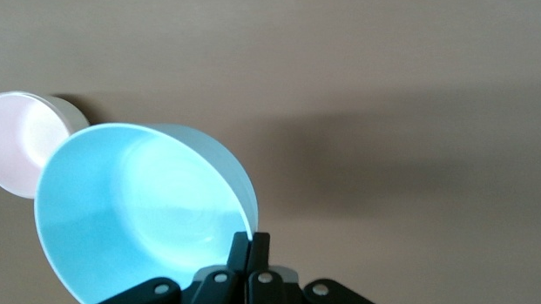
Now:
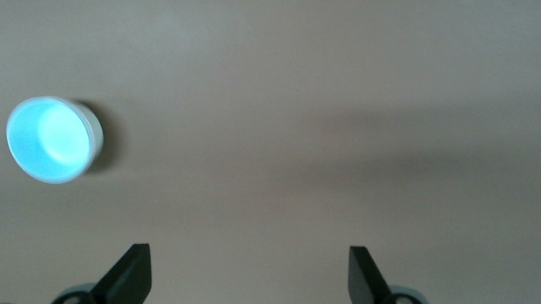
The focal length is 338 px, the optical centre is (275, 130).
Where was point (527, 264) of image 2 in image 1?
out of view
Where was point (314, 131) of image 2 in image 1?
[379, 151]
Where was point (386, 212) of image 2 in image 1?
[471, 267]
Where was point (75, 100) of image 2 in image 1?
[60, 96]
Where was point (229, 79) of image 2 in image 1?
[263, 75]
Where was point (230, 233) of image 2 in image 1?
hidden
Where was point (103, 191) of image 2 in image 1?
hidden
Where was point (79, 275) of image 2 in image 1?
out of view
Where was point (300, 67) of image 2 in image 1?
[364, 61]
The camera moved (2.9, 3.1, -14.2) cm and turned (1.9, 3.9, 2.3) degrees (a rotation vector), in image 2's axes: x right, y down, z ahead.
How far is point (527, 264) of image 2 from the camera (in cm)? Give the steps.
Match in image 1: out of view, so can't triangulate
Depth ≈ 54.1 cm
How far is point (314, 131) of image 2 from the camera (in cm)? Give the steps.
Match in image 1: (379, 151)
Lens distortion: small
Without the rotation = (379, 151) rotated by (-1.9, -3.9, -2.3) degrees = (355, 158)
Shift in x = 355 - 314 = 41 px
Pixels from centre = 355 - 275 = 80 px
Depth = (focal length * move right - pixels from centre * move ahead) / shift = (338 * 2.9 - 80 * (-14.2)) / 41 = (980.2 - (-1136)) / 41 = 2116.2 / 41 = 51.6 cm
